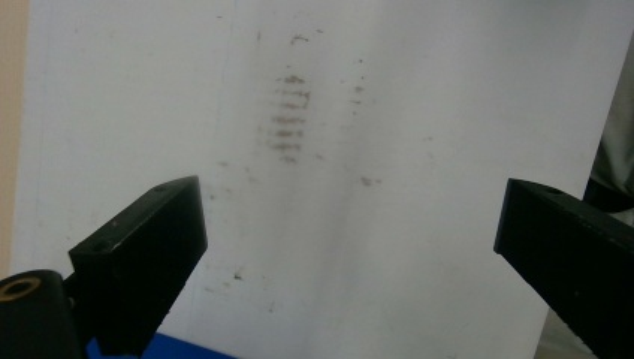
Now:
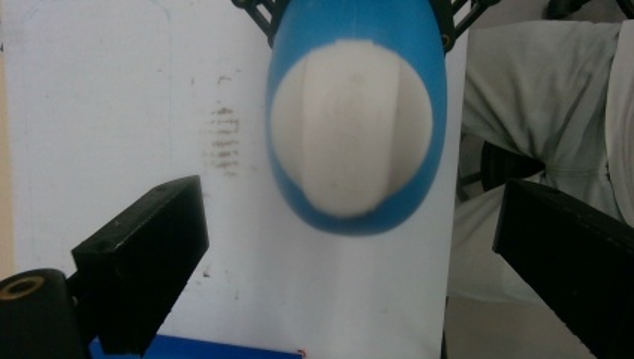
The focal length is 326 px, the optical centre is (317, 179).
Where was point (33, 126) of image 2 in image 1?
[56, 64]
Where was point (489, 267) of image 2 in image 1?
hidden
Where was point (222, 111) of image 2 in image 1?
[290, 79]
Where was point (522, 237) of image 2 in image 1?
on the gripper
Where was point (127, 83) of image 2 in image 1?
[177, 27]
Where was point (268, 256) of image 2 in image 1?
[318, 267]
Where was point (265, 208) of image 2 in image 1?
[325, 208]
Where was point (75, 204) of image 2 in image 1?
[93, 165]
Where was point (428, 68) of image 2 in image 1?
moved
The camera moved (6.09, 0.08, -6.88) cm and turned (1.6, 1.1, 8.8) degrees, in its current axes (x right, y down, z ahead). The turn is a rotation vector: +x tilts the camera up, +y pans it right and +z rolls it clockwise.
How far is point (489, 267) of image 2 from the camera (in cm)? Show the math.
Same point in image 1: hidden, so can't triangulate
Depth ~ 44.4 cm
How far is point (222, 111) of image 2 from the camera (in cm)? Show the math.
Same point in image 1: (290, 79)
Lens distortion: small
Without the rotation = (290, 79) rotated by (-1.6, -1.1, -8.8) degrees = (270, 94)
Shift in x = 270 - 222 = 48 px
Pixels from centre = 270 - 317 = -47 px
Depth = (focal length * move right - pixels from centre * move ahead) / shift = (326 * 6.09 - (-47) * (-6.88)) / 48 = (1985.34 - 323.36) / 48 = 1661.98 / 48 = 34.6 cm
